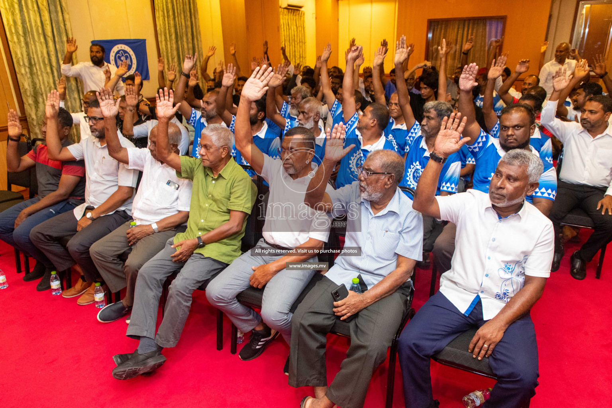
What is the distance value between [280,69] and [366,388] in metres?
3.31

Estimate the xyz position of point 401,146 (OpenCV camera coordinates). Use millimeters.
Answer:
(957, -573, 3896)

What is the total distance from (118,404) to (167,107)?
69.7 inches

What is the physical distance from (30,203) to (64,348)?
1.70 meters

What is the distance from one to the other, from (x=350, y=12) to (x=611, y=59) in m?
6.72

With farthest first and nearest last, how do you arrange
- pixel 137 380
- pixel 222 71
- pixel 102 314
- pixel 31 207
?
pixel 222 71, pixel 31 207, pixel 102 314, pixel 137 380

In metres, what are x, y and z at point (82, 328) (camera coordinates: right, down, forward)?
(-1.55, 0.86, 2.69)

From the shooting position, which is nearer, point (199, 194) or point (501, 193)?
point (501, 193)

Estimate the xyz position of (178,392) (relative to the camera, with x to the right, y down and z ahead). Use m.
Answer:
(-0.70, 1.03, 2.13)

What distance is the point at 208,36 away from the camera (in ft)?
29.1

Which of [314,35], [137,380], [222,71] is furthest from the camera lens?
[314,35]

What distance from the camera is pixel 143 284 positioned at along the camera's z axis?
7.89 feet

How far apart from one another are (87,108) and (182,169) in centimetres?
129

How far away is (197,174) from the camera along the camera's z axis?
8.63ft

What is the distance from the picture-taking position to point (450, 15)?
10078 mm

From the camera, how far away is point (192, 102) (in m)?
4.89

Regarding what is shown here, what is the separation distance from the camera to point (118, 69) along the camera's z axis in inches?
182

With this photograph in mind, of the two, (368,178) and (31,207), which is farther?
(31,207)

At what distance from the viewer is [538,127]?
10.5 feet

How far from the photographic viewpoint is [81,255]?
113 inches

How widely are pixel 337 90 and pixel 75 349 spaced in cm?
504

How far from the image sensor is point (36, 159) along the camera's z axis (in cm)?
353

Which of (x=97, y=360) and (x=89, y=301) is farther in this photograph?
(x=89, y=301)
